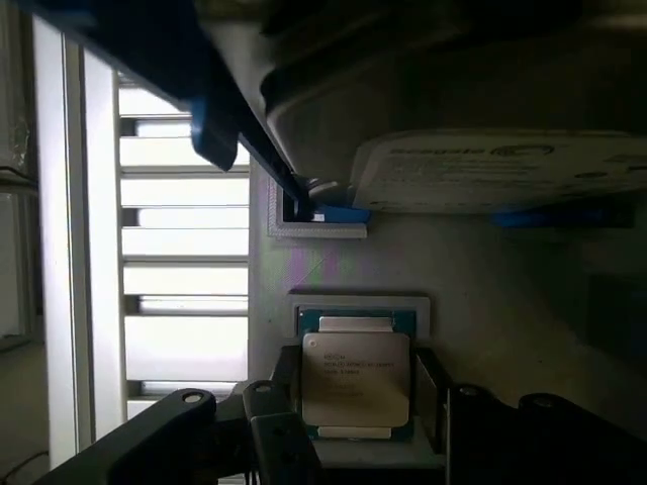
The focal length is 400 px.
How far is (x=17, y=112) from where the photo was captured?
91.0cm

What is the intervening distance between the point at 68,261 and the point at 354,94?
18.7 cm

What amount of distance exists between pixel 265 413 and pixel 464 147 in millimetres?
73

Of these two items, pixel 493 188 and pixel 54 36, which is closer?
pixel 493 188

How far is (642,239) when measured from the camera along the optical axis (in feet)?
0.537

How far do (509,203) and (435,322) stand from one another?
6.5cm

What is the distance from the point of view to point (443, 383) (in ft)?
0.386

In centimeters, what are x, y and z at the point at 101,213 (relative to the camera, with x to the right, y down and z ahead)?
(-10.1, -1.5, 18.1)

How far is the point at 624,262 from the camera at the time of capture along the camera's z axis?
6.45 inches

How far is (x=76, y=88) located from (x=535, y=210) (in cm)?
20.4

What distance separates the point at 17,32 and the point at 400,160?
124.6 centimetres

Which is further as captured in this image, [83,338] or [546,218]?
[83,338]

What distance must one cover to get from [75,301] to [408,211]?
0.510ft

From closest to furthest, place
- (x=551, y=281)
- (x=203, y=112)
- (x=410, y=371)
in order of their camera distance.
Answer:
1. (x=203, y=112)
2. (x=410, y=371)
3. (x=551, y=281)

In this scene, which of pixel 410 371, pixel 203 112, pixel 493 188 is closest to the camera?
pixel 203 112

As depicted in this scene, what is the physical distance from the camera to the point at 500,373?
0.553ft

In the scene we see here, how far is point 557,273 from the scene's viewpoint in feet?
0.542

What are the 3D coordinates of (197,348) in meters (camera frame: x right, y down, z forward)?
(-0.057, 0.046, 0.182)

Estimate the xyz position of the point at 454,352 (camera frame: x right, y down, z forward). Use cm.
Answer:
(5.6, 4.5, 16.9)

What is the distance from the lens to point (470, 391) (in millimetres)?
106

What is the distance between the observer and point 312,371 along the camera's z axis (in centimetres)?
14.2

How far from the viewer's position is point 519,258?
16.6 centimetres
